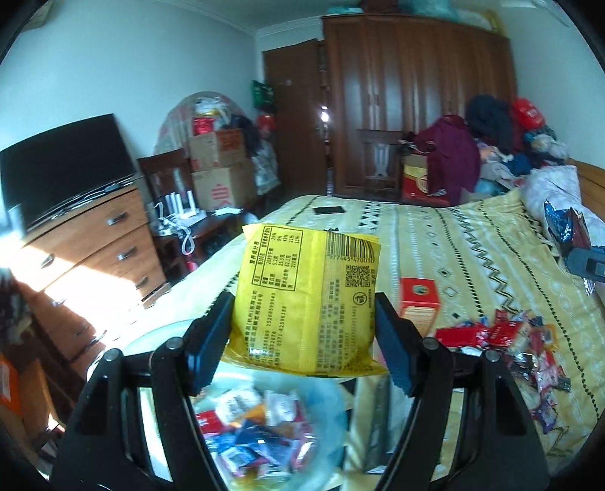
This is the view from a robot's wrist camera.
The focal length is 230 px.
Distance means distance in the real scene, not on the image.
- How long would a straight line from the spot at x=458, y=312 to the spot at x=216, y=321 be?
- It comes to 0.63m.
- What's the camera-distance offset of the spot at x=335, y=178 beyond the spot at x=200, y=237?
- 0.87m.
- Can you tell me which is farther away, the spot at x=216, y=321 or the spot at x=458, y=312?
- The spot at x=458, y=312 is further away.
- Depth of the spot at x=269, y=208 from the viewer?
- 2.20m or so.
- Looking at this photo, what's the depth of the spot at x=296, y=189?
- 2.71m or so.
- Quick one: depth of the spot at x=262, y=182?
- Close to 1.98m.
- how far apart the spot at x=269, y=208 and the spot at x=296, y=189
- About 0.64m, straight-line.
